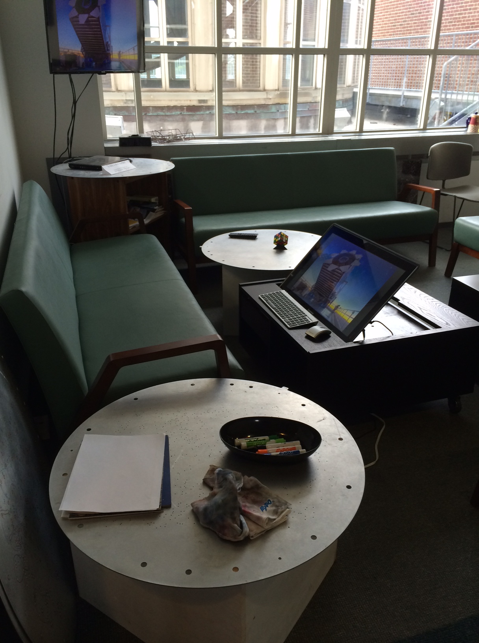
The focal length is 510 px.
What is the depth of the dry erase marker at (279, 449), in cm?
124.6
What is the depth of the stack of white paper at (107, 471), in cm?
117.9
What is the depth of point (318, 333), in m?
1.961
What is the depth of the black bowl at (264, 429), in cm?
130.5
